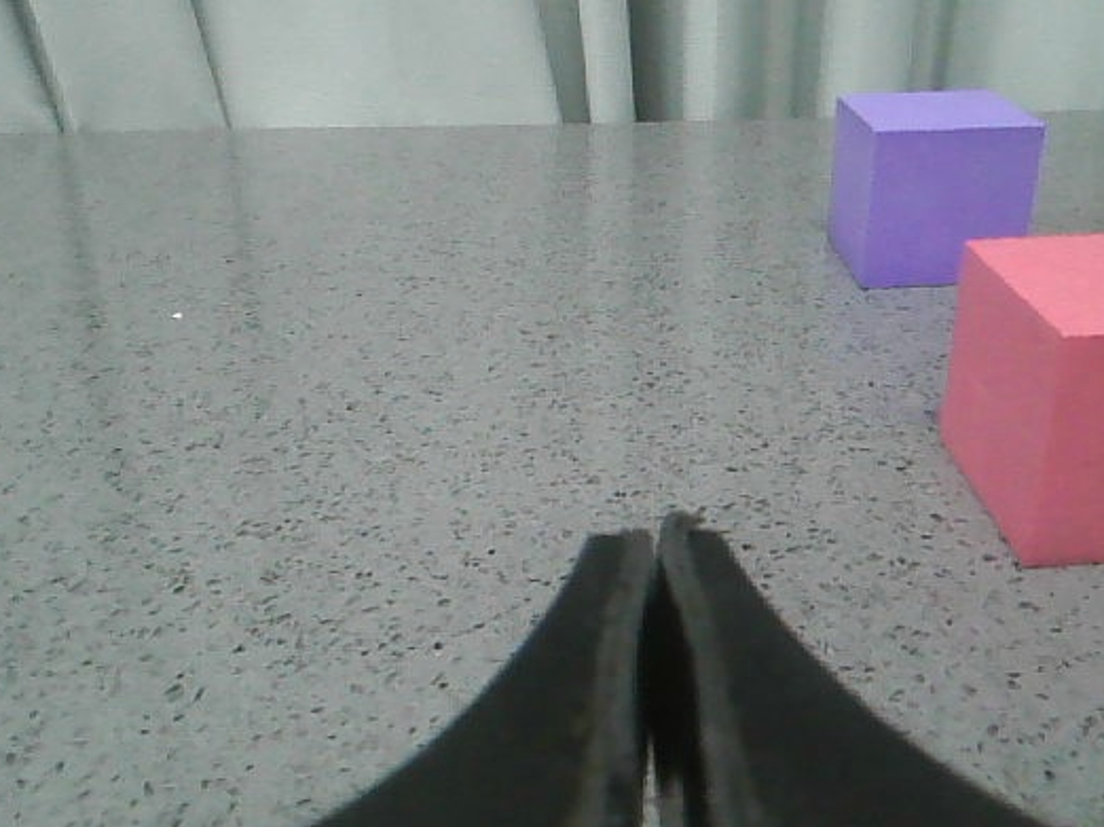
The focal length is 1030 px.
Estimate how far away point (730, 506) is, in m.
0.263
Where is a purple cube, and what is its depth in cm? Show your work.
Location: (933, 168)
Opposite edges: (832, 189), (1035, 189)
Span in the image = 1035 − 832 = 203 px
Real span ≈ 7.9 cm
Depth = focal length × real span / span in the image = 1030 × 7.9 / 203 = 40.1 cm
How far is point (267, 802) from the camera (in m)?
0.184
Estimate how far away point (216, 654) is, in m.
0.217
